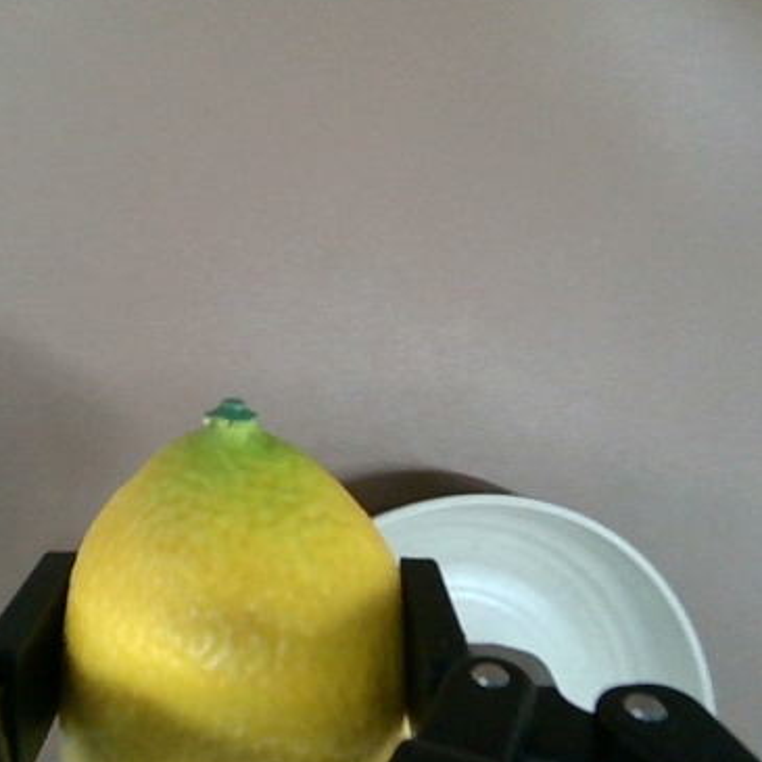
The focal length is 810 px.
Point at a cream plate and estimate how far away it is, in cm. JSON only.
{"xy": [545, 583], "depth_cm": 27.3}
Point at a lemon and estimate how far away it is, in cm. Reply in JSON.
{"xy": [234, 673], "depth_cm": 11.7}
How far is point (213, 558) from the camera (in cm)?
12.4
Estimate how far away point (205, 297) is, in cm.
25.3
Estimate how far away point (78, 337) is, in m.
0.243
